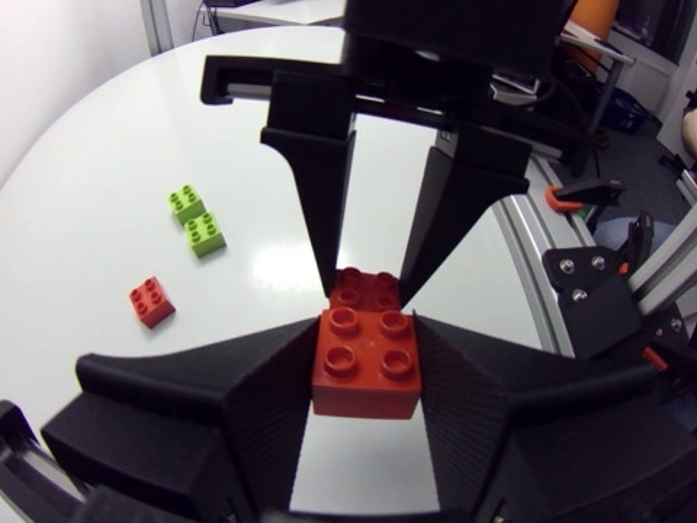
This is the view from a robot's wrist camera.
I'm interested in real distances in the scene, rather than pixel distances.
The estimated distance from pixel 296,499 to pixel 461,227 is 7.8 inches.
Pixel 587,76 and pixel 369,84 are 62.0 inches apart.
The distance from the camera to pixel 296,499 is 7.0 inches.
Pixel 587,76 has a depth from the camera of 39.5 inches.
